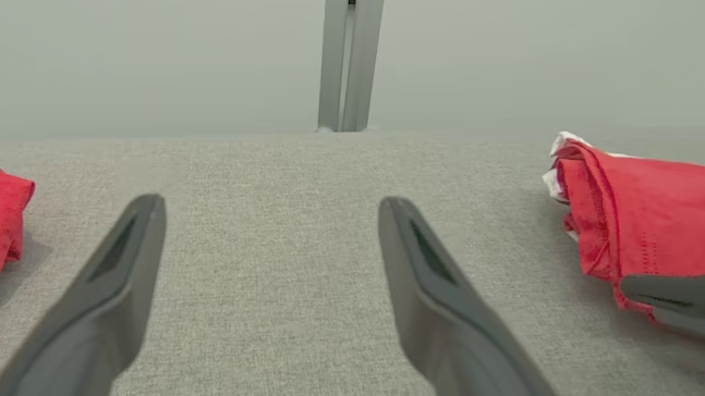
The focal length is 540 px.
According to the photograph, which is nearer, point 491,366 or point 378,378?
point 491,366

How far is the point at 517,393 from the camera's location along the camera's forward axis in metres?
0.072

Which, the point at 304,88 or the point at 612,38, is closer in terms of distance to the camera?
the point at 304,88

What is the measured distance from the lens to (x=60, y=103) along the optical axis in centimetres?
70.2

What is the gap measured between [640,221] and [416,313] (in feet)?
0.817

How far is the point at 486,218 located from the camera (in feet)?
1.230

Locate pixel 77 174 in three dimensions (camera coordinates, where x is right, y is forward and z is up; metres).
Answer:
(-0.207, 0.375, 0.018)

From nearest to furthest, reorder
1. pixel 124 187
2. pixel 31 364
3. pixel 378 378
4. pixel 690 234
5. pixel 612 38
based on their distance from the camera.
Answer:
pixel 31 364 < pixel 378 378 < pixel 690 234 < pixel 124 187 < pixel 612 38

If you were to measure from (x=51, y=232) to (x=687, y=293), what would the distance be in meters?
0.337

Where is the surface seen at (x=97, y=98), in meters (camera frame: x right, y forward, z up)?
(-0.365, 0.712, 0.145)

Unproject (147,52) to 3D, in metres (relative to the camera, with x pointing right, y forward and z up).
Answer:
(-0.284, 0.700, 0.204)

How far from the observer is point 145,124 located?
74.6 centimetres

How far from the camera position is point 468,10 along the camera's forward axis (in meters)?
0.777

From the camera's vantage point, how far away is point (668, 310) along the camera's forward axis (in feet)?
0.894

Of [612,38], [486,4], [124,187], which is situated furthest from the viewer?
[612,38]

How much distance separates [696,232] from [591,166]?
0.061 meters

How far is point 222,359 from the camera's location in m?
0.246

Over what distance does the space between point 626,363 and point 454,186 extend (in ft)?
0.549

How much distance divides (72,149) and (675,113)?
36.39 inches

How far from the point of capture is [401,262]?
3.82 inches

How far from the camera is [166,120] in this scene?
2.478 ft

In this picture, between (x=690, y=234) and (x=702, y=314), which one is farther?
(x=690, y=234)

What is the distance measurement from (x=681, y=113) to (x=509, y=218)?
729mm
